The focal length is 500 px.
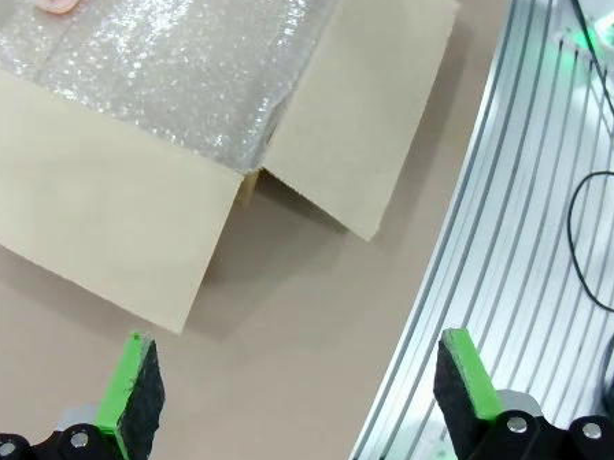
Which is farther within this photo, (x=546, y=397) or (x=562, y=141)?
(x=562, y=141)

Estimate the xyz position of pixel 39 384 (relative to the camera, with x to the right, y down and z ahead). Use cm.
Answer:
(-22.1, 13.1, 35.8)

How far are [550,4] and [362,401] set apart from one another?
0.66 metres

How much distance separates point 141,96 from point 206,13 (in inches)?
3.87

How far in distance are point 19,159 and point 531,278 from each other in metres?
0.57

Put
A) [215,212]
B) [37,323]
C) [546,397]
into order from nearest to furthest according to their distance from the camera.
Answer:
[215,212]
[37,323]
[546,397]

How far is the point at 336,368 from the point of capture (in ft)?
1.30

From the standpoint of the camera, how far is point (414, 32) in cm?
37.6

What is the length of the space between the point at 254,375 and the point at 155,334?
3.36 inches

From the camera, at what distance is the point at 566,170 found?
24.28 inches

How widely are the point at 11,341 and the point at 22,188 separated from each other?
139 mm

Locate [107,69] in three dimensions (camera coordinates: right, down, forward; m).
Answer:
(-0.174, -0.141, 0.395)

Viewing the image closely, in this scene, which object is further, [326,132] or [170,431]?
[170,431]

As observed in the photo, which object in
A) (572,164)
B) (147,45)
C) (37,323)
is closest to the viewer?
(37,323)

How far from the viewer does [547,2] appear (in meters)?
0.66

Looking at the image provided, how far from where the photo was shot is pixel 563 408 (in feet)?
1.87

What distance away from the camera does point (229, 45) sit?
0.41 m

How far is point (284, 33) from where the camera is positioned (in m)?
0.42

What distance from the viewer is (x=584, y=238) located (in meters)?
0.61

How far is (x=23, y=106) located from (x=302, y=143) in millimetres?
194

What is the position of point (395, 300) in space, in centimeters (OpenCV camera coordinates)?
(7.4, 5.9, 40.9)

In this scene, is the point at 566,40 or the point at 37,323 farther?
the point at 566,40

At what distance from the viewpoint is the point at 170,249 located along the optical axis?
1.062ft
